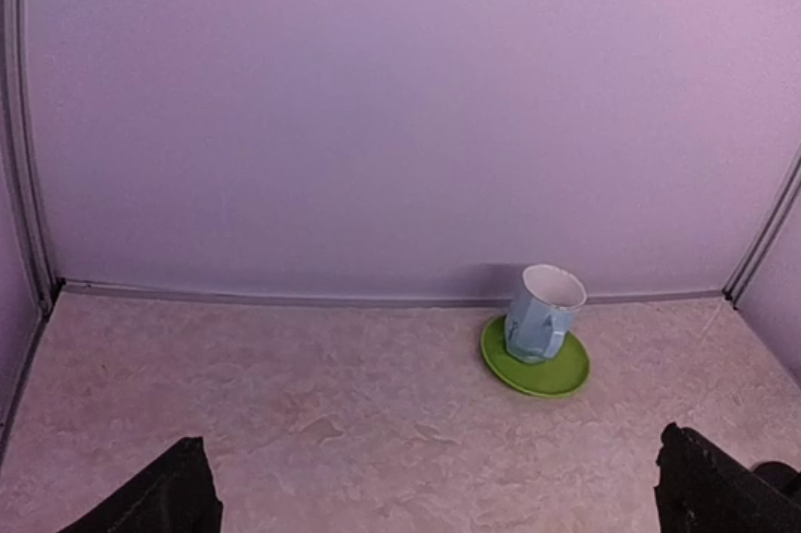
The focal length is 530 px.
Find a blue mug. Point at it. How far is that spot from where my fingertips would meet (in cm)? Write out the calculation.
Where the fingertips would meet: pixel (436, 468), depth ≈ 9.4 cm
Blue mug: pixel (542, 310), depth ≈ 59.6 cm
Forward = object depth − fingertip depth = 59.6 − 9.4 = 50.2 cm
Right of the fingertips ≈ 12.9 cm
Down from the fingertips ≈ 6.9 cm
Total distance = √(forward² + right² + down²) = √(50.2² + 12.9² + 6.9²) = 52.3 cm
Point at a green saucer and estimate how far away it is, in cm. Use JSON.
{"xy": [559, 378], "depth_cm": 64.0}
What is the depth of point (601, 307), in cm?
80.6
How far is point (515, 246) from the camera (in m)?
0.741
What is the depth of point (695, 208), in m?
0.800
